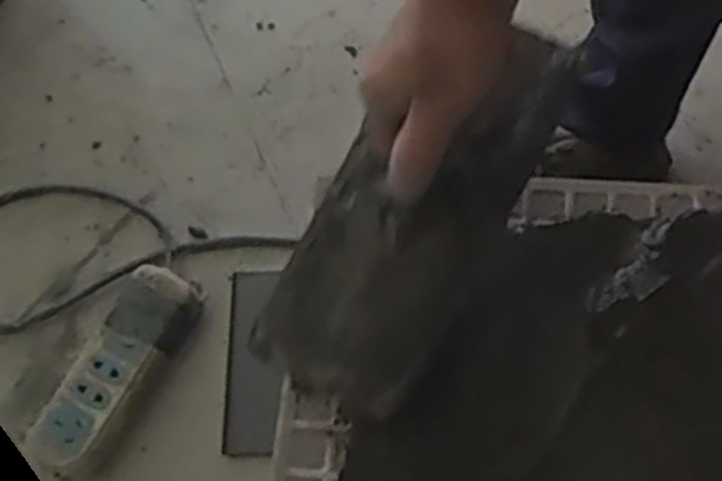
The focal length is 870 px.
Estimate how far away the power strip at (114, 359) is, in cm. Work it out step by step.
Edge pixels: (178, 275), (49, 471)
Actual span ≈ 19.2 cm
Span in the image = √((178 − 49)² + (471 − 275)²) = 235 px
Distance = focal length × actual span ÷ span in the image = 870 × 19.2 ÷ 235 = 71.1 cm
